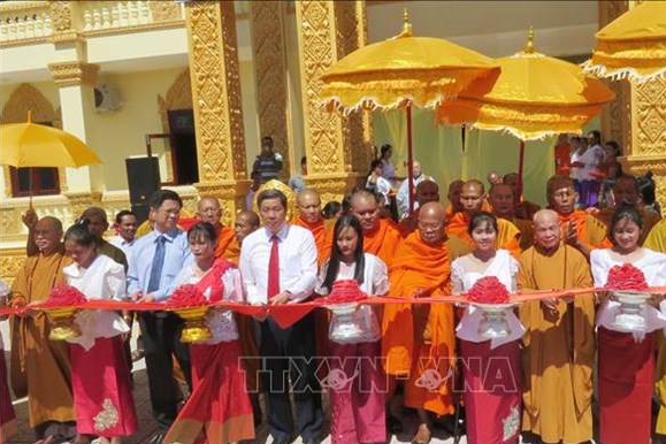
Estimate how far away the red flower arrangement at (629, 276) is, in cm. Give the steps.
Edges: (604, 284), (648, 285)
Real size ≈ 24.3 cm
Apparent size = √((648 - 604)² + (285 - 284)²) = 44 px
Focal length ≈ 640 px
Depth = focal length · real size / apparent size = 640 · 24.3 / 44 = 353.5 cm
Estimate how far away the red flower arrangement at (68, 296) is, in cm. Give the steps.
Edges: (44, 302), (87, 300)
Real size ≈ 26.3 cm
Apparent size = √((87 - 44)² + (302 - 300)²) = 43 px
Depth = focal length · real size / apparent size = 640 · 26.3 / 43 = 391.4 cm
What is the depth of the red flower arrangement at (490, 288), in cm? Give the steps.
Edges: (466, 294), (510, 294)
Real size ≈ 25.0 cm
Apparent size = 510 - 466 = 44 px
Depth = focal length · real size / apparent size = 640 · 25.0 / 44 = 363.6 cm
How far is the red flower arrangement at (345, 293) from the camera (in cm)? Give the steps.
Edges: (323, 299), (367, 295)
Real size ≈ 25.9 cm
Apparent size = √((367 - 323)² + (299 - 295)²) = 44 px
Depth = focal length · real size / apparent size = 640 · 25.9 / 44 = 376.7 cm
